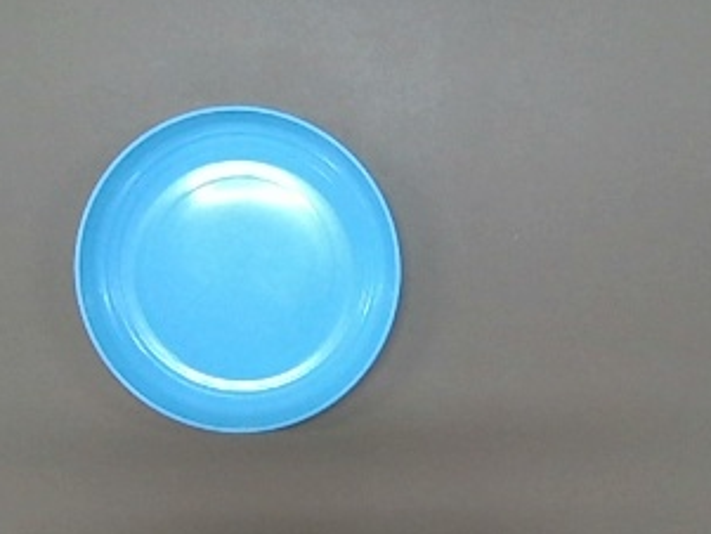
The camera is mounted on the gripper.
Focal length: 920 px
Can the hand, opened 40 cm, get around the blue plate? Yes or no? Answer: yes
